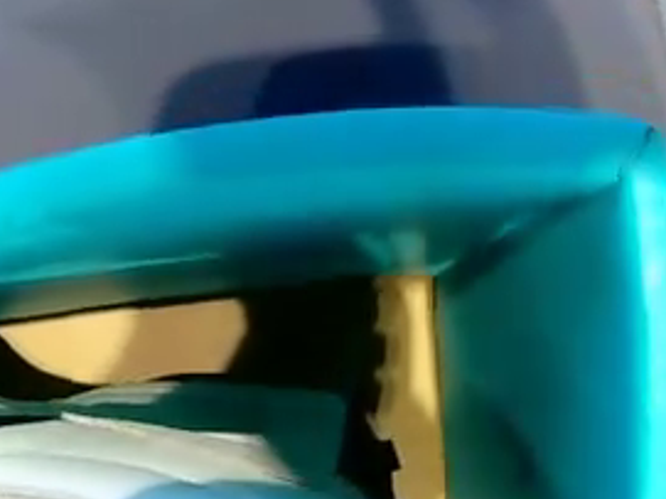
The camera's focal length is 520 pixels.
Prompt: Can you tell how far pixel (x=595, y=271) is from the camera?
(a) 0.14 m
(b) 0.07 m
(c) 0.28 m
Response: (b)

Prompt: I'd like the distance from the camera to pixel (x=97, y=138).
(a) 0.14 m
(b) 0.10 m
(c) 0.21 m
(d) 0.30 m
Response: (c)

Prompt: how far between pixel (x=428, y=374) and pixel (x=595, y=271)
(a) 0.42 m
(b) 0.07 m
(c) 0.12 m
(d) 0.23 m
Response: (c)

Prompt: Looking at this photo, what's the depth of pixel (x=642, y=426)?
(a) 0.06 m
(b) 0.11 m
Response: (a)

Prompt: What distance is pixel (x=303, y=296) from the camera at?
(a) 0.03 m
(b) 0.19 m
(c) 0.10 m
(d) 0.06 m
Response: (b)

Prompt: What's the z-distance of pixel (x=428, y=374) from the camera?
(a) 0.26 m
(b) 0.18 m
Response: (b)

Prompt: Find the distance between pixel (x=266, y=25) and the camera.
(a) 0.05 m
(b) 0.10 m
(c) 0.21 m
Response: (c)

